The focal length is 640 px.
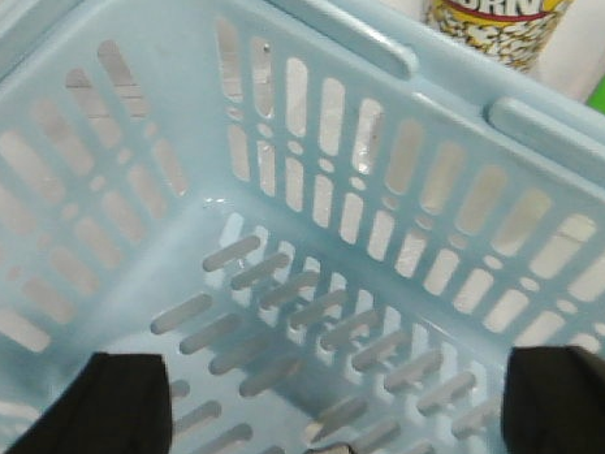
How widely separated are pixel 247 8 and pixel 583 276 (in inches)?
7.16

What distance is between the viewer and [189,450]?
34.6cm

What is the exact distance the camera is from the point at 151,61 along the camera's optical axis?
0.961 feet

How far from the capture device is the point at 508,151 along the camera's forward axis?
0.235m

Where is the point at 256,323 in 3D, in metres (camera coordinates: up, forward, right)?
(-0.056, 0.375, -0.027)

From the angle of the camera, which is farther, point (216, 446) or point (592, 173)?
point (216, 446)

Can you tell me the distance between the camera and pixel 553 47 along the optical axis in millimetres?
462

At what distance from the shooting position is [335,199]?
33.9 cm

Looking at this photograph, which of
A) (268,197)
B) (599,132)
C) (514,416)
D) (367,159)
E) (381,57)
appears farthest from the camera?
(268,197)

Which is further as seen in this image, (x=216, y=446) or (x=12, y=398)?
(x=216, y=446)

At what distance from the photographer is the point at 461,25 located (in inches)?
15.46

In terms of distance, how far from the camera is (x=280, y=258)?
1.288 ft

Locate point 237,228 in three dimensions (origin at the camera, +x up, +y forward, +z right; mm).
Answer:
(-1, 401, -41)

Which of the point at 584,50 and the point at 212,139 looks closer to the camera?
the point at 212,139

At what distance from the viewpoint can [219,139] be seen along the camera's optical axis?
0.360 m

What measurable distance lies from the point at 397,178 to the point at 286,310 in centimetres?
12.4

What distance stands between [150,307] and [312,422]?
0.115 metres

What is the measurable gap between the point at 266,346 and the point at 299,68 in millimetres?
166

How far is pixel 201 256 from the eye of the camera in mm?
394

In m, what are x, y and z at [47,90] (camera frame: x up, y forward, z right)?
(0.053, 0.256, -0.100)

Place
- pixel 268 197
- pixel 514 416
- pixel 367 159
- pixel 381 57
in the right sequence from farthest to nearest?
pixel 268 197 → pixel 367 159 → pixel 381 57 → pixel 514 416

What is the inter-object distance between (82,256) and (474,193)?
0.199 meters

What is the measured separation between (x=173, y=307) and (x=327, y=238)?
0.099m
